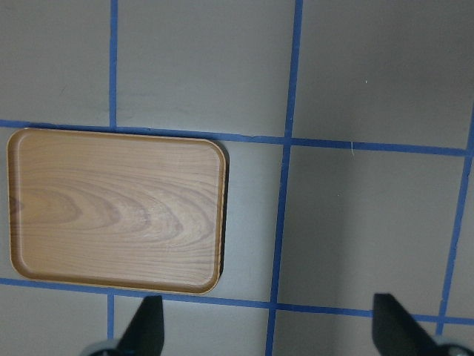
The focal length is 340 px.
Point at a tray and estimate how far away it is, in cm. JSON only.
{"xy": [112, 209], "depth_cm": 49.5}
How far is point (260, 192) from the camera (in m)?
0.481
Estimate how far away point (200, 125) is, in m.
0.473
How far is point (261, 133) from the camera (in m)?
0.470
